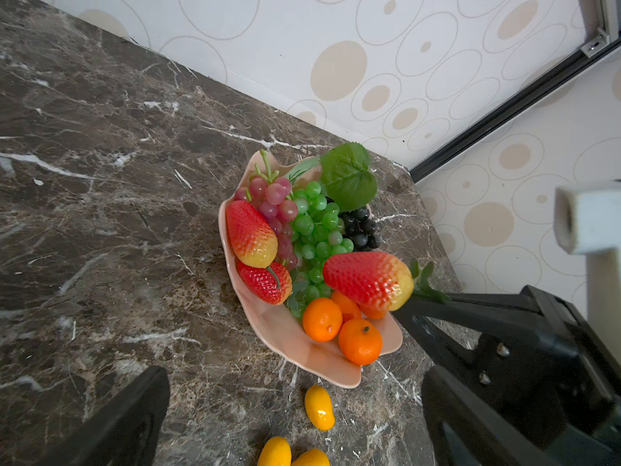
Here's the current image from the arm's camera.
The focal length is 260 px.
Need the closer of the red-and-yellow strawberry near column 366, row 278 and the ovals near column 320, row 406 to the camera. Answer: The red-and-yellow strawberry.
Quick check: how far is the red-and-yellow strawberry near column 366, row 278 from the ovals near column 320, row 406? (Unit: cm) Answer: Roughly 16 cm.
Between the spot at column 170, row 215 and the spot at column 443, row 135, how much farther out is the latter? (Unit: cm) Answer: Roughly 45 cm.
